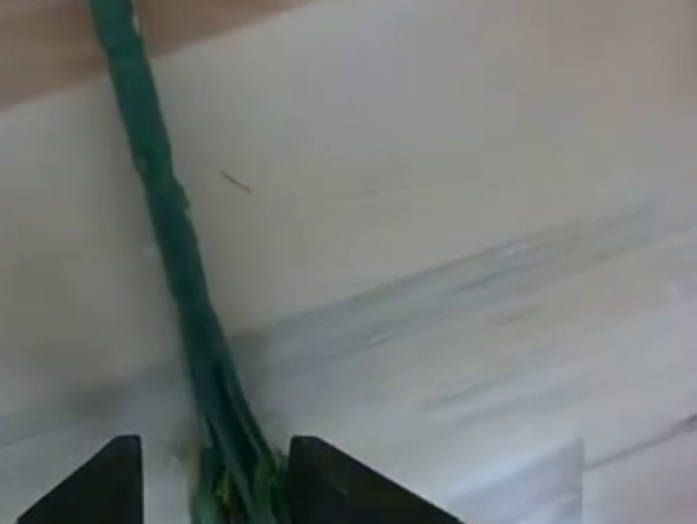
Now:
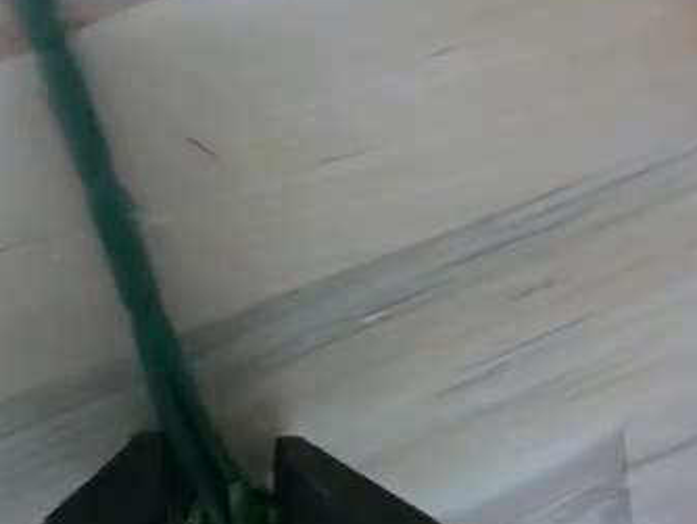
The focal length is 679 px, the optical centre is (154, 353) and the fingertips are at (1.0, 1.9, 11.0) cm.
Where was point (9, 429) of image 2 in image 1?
[47, 424]
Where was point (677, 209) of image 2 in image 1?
[648, 254]
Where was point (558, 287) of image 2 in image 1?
[540, 314]
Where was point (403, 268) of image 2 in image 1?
[411, 291]
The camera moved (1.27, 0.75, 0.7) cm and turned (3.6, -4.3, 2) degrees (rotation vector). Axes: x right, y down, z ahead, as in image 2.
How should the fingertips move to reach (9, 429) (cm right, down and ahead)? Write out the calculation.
In image 1: (47, 424)
Lens distortion: small
With the camera's turn undone = (47, 424) rotated by (-3.6, 4.3, -2) degrees = (101, 469)
Parallax in x = 101 − 9 = 92 px
Pixels from centre = 101 − 154 = -53 px
Depth = (focal length × move right − pixels from centre × move ahead) ÷ parallax = (679 × 1.27 − (-53) × 0.7) ÷ 92 = (862.33 − (-37.1)) ÷ 92 = 899.43 ÷ 92 = 9.8 cm
Right of the camera = (x − centre x) × depth ÷ focal length = (9 − 154) × 9.8 ÷ 679 = -2.1 cm
Down from the camera = (y − centre y) × depth ÷ focal length = (429 − 353) × 9.8 ÷ 679 = 1.1 cm
From the fingertips = (right, down, depth) − fingertips = (-2.1, 1.1, 9.8) − (1.0, 1.9, 11.0) = (-3.1, -0.8, -1.2) cm
Is that point where the fingertips would close? maybe
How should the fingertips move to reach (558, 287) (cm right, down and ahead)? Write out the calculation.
In image 1: (540, 314)
Lens distortion: small
With the camera's turn undone = (540, 314) rotated by (-3.6, 4.3, -2) degrees = (609, 341)
Parallax in y = 341 − 287 = 54 px
Pixels from centre = 341 − 353 = -12 px
Depth = (focal length × move down − pixels from centre × move ahead) ÷ parallax = (679 × 0.75 − (-12) × 0.7) ÷ 54 = (509.25 − (-8.4)) ÷ 54 = 517.65 ÷ 54 = 9.6 cm
Right of the camera = (x − centre x) × depth ÷ focal length = (558 − 154) × 9.6 ÷ 679 = 5.7 cm
Down from the camera = (y − centre y) × depth ÷ focal length = (287 − 353) × 9.6 ÷ 679 = -0.9 cm
From the fingertips = (right, down, depth) − fingertips = (5.7, -0.9, 9.6) − (1.0, 1.9, 11.0) = (4.7, -2.8, -1.4) cm
Is that point where the fingertips would close? no
